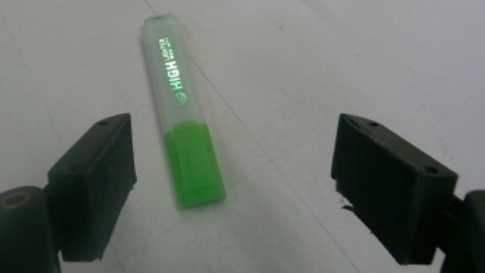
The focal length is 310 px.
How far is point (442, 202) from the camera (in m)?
0.066
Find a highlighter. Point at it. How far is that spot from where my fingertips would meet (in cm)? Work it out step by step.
Where the fingertips would meet: at (230, 133), depth ≈ 11.2 cm
Highlighter: at (181, 107), depth ≈ 16.4 cm
Ahead = object depth - fingertip depth = 16.4 - 11.2 = 5.2 cm
Right of the fingertips ≈ -2.2 cm
Down from the fingertips ≈ -1.1 cm
Straight-line distance = sqrt(ahead^2 + right^2 + down^2) = sqrt(5.2^2 + (-2.2)^2 + (-1.1)^2) = 5.8 cm
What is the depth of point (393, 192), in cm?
7.3
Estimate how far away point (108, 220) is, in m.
0.078
